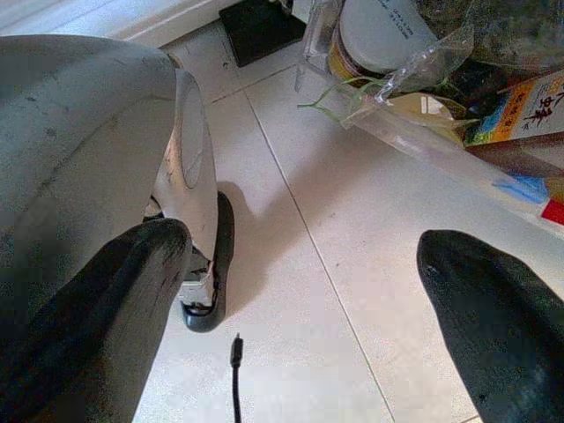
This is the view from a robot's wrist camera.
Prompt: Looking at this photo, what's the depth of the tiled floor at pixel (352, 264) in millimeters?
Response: 552

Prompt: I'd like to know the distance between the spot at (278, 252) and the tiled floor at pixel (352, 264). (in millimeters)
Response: 117

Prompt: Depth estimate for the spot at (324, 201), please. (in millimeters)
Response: 557

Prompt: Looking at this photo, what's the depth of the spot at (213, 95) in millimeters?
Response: 571

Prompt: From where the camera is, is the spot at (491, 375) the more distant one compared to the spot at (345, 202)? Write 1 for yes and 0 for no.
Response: 0

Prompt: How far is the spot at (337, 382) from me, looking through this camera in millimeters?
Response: 548

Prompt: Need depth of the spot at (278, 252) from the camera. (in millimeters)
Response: 559

